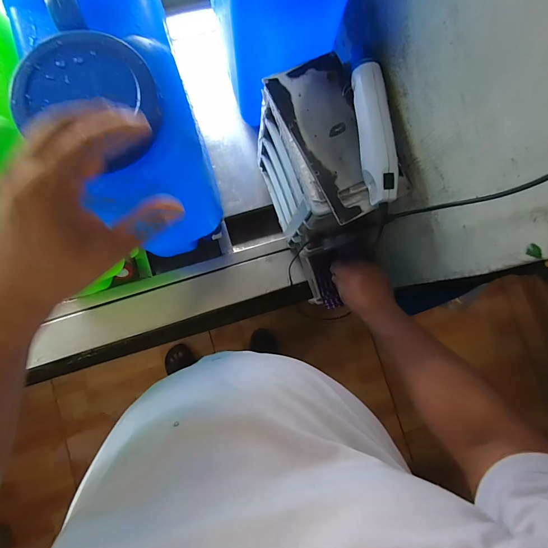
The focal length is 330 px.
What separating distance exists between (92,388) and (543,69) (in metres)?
1.389

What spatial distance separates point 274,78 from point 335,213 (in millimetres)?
214

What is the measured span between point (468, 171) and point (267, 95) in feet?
0.949

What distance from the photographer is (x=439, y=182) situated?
419 millimetres

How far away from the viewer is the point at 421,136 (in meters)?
0.426

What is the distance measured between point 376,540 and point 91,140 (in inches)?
10.71

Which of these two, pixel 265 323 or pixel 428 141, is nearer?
pixel 428 141

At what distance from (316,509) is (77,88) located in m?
0.362

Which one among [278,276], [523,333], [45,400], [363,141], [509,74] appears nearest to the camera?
[509,74]

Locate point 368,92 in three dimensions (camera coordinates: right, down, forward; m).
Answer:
(0.126, -0.241, 0.442)

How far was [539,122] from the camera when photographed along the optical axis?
0.918 ft

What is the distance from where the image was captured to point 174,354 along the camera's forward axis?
115.5cm

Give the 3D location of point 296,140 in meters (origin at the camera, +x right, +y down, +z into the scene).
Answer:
(0.031, -0.189, 0.471)

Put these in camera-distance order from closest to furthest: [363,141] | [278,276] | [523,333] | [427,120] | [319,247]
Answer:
[427,120] → [363,141] → [319,247] → [278,276] → [523,333]

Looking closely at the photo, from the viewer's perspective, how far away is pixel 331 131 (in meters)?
0.478

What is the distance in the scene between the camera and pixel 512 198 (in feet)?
1.077

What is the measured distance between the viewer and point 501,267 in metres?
0.370

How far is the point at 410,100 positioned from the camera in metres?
0.425

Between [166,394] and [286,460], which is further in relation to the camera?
[166,394]

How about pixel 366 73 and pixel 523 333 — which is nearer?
pixel 366 73

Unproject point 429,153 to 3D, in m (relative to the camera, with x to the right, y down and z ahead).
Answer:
(0.197, -0.152, 0.422)

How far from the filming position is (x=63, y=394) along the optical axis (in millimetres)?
1156

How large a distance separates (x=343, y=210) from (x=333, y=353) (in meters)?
0.861
